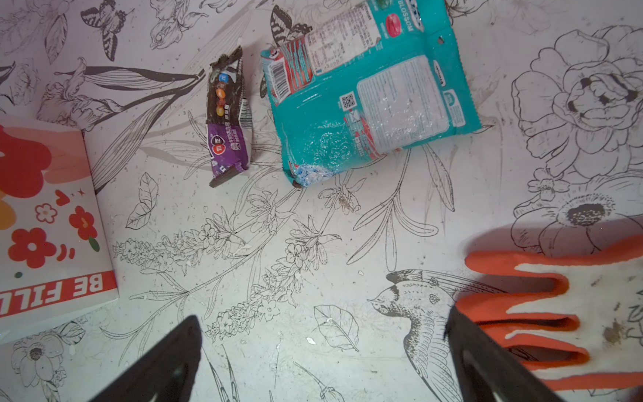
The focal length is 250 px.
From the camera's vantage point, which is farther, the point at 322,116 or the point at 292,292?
the point at 292,292

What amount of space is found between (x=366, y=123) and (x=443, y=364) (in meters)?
0.19

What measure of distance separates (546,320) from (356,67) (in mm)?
220

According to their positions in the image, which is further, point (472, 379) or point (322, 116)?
point (322, 116)

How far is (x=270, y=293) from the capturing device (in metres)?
0.25

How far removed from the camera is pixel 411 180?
216mm

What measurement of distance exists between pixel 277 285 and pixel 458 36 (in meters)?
0.27

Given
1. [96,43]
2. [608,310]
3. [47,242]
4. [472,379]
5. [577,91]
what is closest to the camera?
[472,379]

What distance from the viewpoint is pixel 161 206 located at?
0.937 ft

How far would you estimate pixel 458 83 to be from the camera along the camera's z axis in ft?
0.64

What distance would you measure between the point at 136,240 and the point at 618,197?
445 mm

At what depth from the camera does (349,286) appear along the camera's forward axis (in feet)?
0.74

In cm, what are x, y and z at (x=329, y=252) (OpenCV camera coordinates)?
(0.7, 4.4, 23.3)

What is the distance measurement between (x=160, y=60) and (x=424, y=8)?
29.4cm

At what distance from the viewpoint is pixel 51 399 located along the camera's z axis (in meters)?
0.32

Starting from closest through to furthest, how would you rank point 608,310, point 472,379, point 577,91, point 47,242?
point 472,379, point 608,310, point 577,91, point 47,242

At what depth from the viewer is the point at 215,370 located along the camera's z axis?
0.857ft

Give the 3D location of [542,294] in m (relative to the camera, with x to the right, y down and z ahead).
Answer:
(0.146, 0.057, 0.166)

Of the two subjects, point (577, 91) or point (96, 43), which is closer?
point (577, 91)

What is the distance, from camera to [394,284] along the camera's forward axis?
216 millimetres

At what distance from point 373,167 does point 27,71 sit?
0.52m

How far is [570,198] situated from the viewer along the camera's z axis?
0.18 metres

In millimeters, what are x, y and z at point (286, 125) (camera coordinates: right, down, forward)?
(-33, -66, 228)
